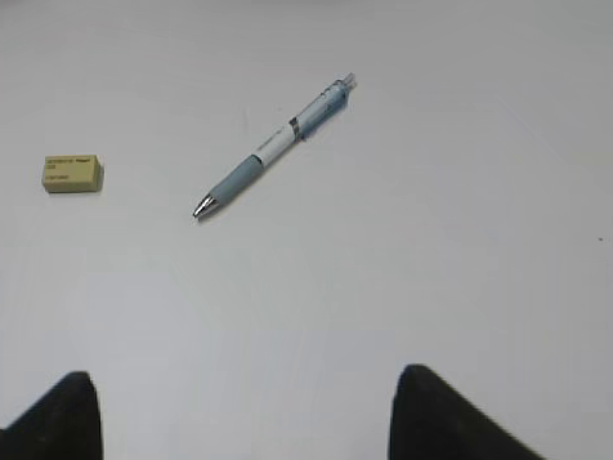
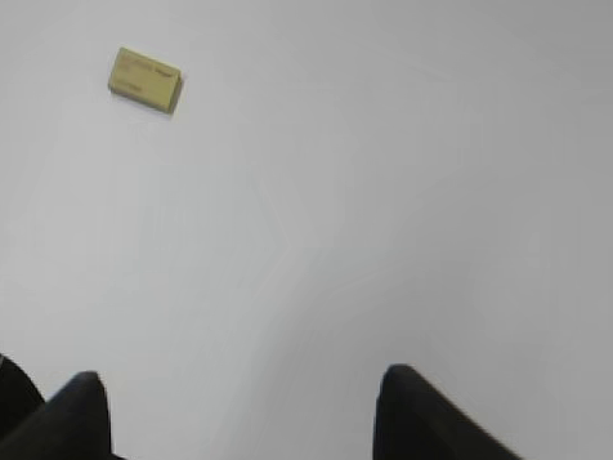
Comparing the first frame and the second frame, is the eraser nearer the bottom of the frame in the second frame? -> no
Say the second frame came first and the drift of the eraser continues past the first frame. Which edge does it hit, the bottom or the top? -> the bottom
